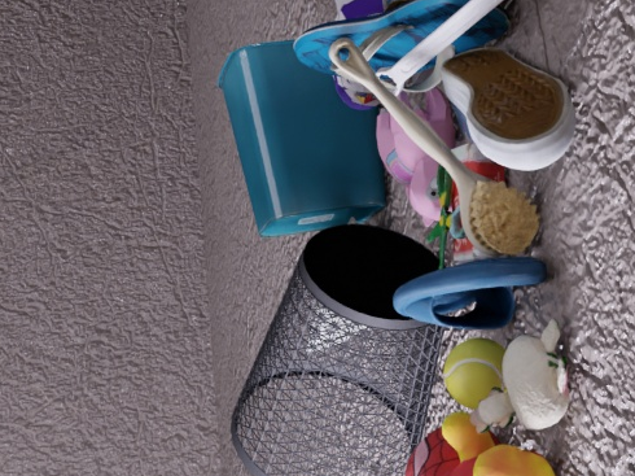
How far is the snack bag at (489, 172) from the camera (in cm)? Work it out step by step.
Opposite edges: (469, 143), (465, 261)
True span across the view ≈ 11.2 cm
Span in pixels = √((469 - 465)² + (261 - 143)²) = 118 px
Focal length ≈ 1190 px
Depth = focal length × true span / span in pixels = 1190 × 11.2 / 118 = 112.9 cm
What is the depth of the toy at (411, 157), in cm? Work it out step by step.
Opposite edges: (406, 93), (439, 217)
True span across the view ≈ 13.5 cm
Span in pixels = √((439 - 406)² + (217 - 93)²) = 128 px
Depth = focal length × true span / span in pixels = 1190 × 13.5 / 128 = 125.5 cm
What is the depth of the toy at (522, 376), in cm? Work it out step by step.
Opposite edges: (547, 322), (547, 428)
True span across the view ≈ 8.8 cm
Span in pixels = 428 - 322 = 106 px
Depth = focal length × true span / span in pixels = 1190 × 8.8 / 106 = 98.8 cm
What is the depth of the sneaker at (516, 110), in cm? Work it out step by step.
Opposite edges: (443, 92), (570, 92)
True span across the view ≈ 10.8 cm
Span in pixels = 570 - 443 = 127 px
Depth = focal length × true span / span in pixels = 1190 × 10.8 / 127 = 101.2 cm
